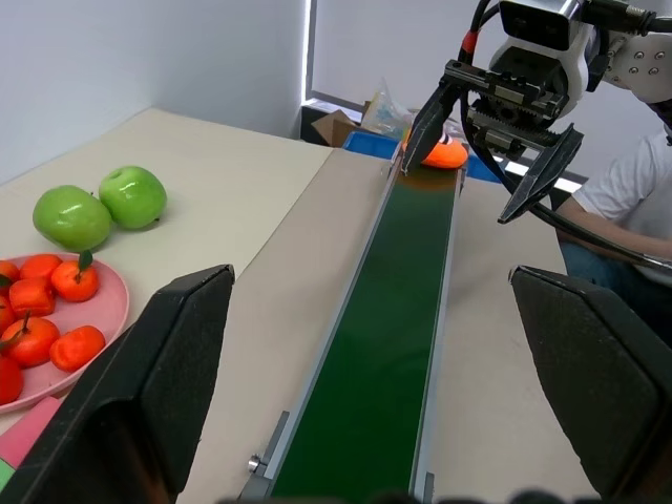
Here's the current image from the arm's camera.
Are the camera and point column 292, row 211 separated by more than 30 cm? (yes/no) Yes.
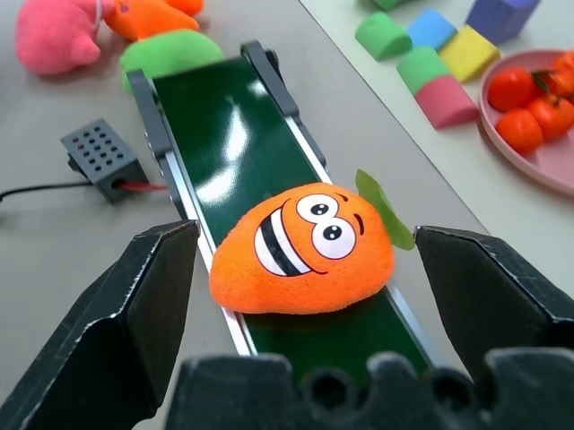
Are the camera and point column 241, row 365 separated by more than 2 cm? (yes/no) Yes.
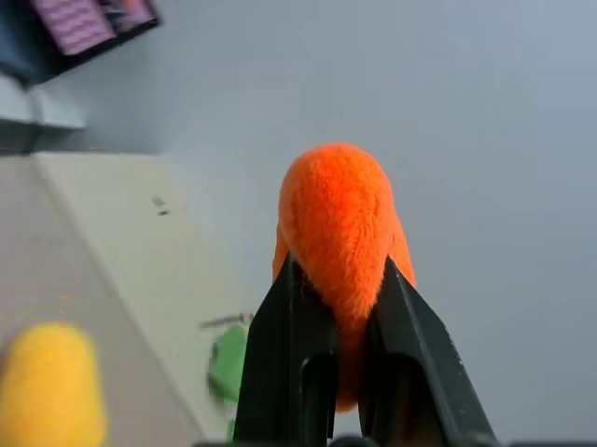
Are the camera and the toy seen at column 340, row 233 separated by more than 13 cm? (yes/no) No.
